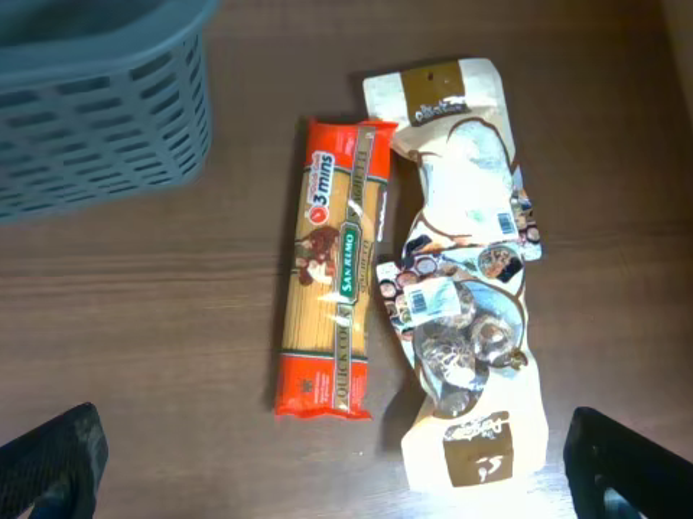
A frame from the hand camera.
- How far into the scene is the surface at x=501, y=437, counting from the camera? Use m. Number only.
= 0.455
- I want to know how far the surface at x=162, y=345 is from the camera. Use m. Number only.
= 0.447
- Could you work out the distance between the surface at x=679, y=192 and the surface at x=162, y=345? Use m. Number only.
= 0.605
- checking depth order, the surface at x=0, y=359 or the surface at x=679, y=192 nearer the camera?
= surface at x=0, y=359
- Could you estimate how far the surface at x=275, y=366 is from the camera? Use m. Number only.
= 0.458
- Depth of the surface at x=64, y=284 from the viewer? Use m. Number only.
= 0.445
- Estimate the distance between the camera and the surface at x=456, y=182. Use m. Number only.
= 0.489
